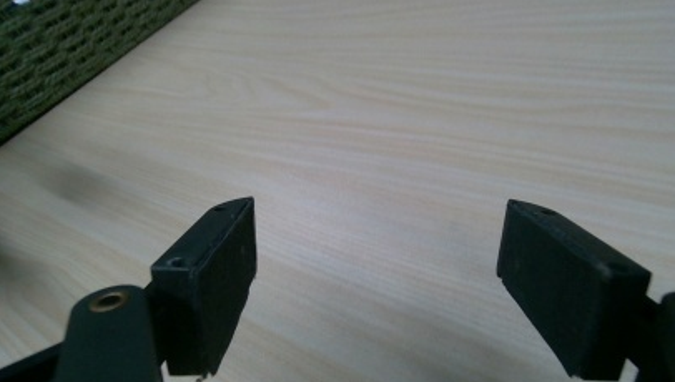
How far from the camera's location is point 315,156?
20.1cm

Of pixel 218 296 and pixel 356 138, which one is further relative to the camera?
pixel 356 138

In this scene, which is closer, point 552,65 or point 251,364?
point 251,364

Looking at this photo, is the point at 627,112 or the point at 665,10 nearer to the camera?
the point at 627,112

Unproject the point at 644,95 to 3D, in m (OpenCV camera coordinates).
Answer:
(0.150, -0.047, 0.174)

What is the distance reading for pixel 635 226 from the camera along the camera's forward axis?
0.442ft

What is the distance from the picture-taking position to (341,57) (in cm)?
26.1

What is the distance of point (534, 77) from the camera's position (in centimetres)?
20.0

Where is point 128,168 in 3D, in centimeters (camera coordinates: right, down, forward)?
(-13.5, -1.5, 23.5)

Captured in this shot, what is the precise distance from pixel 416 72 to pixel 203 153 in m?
0.143

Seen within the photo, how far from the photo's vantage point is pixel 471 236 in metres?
0.148

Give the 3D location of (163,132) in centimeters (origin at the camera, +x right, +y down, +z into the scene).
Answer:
(-12.1, -4.1, 25.3)

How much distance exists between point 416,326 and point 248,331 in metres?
0.067

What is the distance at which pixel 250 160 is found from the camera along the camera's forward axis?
212 mm

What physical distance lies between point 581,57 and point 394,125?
11.3cm

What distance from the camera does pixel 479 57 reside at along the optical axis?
0.223 meters

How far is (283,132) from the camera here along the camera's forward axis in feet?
0.726

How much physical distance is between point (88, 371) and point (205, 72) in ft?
0.940

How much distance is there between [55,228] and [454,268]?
22.5 centimetres

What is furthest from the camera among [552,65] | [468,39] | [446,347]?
[468,39]

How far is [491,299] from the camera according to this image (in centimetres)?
13.1

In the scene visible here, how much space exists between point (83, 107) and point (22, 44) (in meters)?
0.060

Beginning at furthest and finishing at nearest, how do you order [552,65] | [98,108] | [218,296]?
1. [98,108]
2. [552,65]
3. [218,296]
